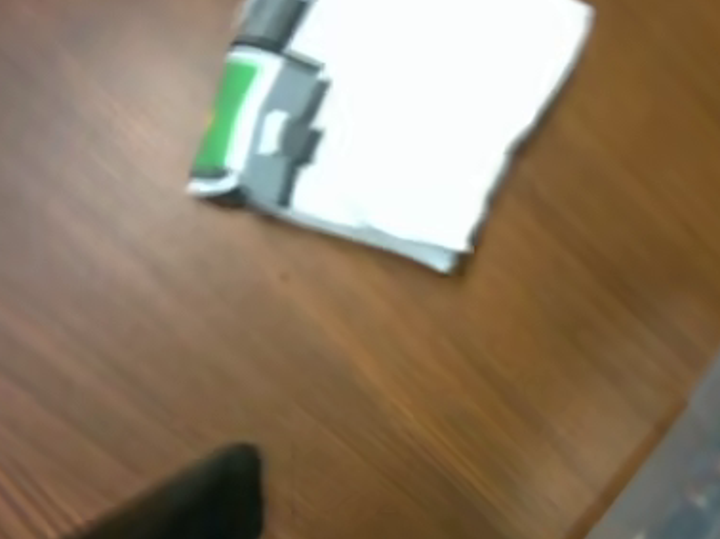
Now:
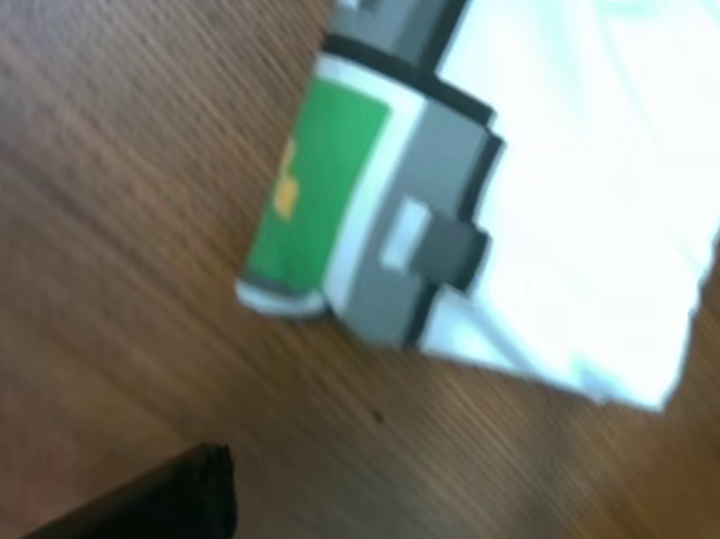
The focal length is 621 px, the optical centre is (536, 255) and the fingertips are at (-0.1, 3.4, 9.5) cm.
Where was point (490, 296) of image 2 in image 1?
[323, 164]
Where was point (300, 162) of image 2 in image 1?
[216, 103]
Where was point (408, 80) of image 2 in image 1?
[271, 50]
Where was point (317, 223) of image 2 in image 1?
[224, 132]
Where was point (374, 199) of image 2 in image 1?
[253, 115]
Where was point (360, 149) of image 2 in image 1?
[243, 88]
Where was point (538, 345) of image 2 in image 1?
[366, 202]
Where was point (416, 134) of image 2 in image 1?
[276, 77]
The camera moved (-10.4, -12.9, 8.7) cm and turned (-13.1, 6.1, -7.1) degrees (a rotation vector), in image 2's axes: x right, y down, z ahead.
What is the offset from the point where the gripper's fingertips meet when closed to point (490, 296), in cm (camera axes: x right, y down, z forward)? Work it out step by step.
Match in image 1: (323, 164)
Lens distortion: small
Corrected for the turn = (323, 164) rotated by (13.1, -6.1, 7.1) degrees = (252, -30)
Disparity in y = -30 − 296 = -326 px
Pixels from centre = -30 − 255 = -285 px
Depth = (focal length × move down − pixels from centre × move ahead) ÷ disparity = (621 × (-12.9) − (-285) × 8.7) ÷ (-326) = (-8010.9 − (-2479.5)) ÷ (-326) = -5531.4 ÷ (-326) = 17.0 cm
Right of the camera = (x − centre x) × depth ÷ focal length = (490 − 536) × 17.0 ÷ 621 = -1.3 cm
Down from the camera = (y − centre y) × depth ÷ focal length = (296 − 255) × 17.0 ÷ 621 = 1.1 cm
From the fingertips = (right, down, depth) − fingertips = (-1.3, 1.1, 17.0) − (-0.1, 3.4, 9.5) = (-1.2, -2.3, 7.5) cm
Would the fingertips close on that exact spot? no
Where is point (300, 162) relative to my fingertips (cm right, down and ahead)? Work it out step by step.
Match in image 1: (216, 103)
Lens distortion: small
Corrected for the turn = (216, 103) rotated by (13.1, -6.1, 7.1) degrees = (124, -127)
Disparity in y = -127 − 162 = -289 px
Pixels from centre = -127 − 255 = -382 px
Depth = (focal length × move down − pixels from centre × move ahead) ÷ disparity = (621 × (-12.9) − (-382) × 8.7) ÷ (-289) = (-8010.9 − (-3323.4)) ÷ (-289) = -4687.5 ÷ (-289) = 16.2 cm
Right of the camera = (x − centre x) × depth ÷ focal length = (300 − 536) × 16.2 ÷ 621 = -6.2 cm
Down from the camera = (y − centre y) × depth ÷ focal length = (162 − 255) × 16.2 ÷ 621 = -2.4 cm
From the fingertips = (right, down, depth) − fingertips = (-6.2, -2.4, 16.2) − (-0.1, 3.4, 9.5) = (-6.1, -5.8, 6.7) cm
Would the fingertips close on that exact spot? no
